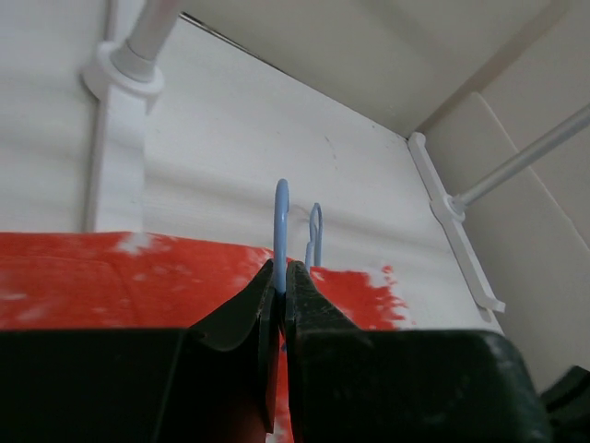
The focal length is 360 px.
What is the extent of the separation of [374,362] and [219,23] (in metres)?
0.564

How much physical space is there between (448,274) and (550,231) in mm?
191

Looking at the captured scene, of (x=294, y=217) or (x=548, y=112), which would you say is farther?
(x=548, y=112)

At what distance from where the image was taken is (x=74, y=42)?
307 millimetres

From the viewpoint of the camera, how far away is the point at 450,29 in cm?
58.8

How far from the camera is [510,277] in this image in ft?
1.927

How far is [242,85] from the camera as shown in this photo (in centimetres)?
44.3

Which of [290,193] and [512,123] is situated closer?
[290,193]

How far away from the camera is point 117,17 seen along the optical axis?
0.329 meters

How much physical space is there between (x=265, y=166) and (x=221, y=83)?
0.121 metres

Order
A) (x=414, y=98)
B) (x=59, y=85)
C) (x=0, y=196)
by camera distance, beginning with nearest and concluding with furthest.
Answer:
(x=0, y=196)
(x=59, y=85)
(x=414, y=98)

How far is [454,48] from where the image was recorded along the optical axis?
2.035 feet

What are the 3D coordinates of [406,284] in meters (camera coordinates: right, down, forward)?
(0.130, 0.070, 0.433)

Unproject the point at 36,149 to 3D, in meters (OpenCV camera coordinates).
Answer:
(-0.173, -0.051, 0.236)

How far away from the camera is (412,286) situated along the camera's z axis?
0.439 m

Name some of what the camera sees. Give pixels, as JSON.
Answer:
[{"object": "hanger", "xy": [281, 221]}]

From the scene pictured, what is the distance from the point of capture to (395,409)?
30 mm

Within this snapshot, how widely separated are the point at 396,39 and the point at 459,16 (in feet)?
0.342
